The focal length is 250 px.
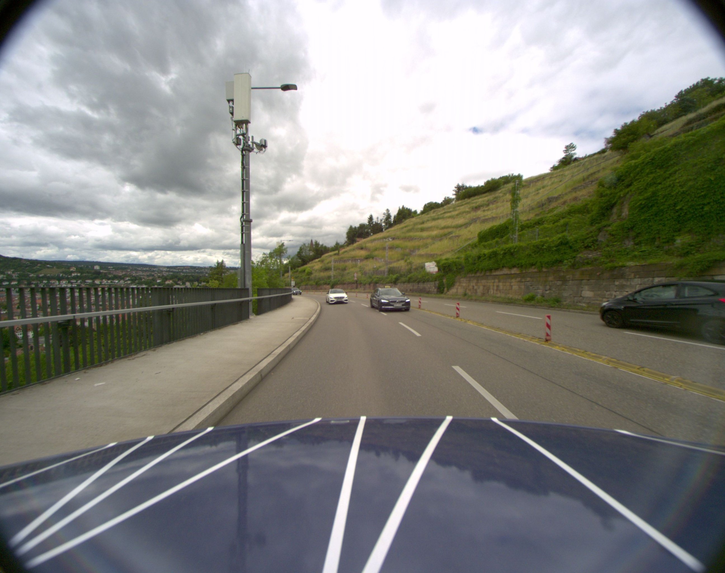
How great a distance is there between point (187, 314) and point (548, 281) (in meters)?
17.5

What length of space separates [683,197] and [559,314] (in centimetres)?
635

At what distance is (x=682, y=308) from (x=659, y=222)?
287 inches

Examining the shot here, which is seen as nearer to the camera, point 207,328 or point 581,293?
point 207,328

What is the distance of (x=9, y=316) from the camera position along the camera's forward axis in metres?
3.18

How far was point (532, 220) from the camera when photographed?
22149mm

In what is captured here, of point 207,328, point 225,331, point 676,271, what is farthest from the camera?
point 676,271

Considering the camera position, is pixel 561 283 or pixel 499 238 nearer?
pixel 561 283

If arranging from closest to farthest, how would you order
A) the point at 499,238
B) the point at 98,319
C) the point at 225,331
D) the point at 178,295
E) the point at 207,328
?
the point at 98,319
the point at 178,295
the point at 207,328
the point at 225,331
the point at 499,238

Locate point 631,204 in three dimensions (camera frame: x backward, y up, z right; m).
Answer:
(-12.26, 4.07, 12.90)

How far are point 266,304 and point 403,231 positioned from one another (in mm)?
69246

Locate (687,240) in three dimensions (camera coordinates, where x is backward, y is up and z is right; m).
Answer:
(-9.97, 1.92, 12.66)

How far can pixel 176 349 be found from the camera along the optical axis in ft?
19.6

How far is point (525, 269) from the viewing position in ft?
55.9

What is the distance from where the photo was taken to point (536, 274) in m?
16.0

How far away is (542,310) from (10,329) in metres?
18.2

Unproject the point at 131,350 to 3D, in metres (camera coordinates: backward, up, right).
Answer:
(-4.92, -1.19, -4.48)

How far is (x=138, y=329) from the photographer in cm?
507

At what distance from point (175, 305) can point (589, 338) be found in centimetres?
1130

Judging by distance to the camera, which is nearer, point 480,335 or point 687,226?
point 480,335

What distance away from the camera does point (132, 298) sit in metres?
4.89

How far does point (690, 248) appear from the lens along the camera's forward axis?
983 centimetres

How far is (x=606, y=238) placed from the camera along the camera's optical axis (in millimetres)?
12944
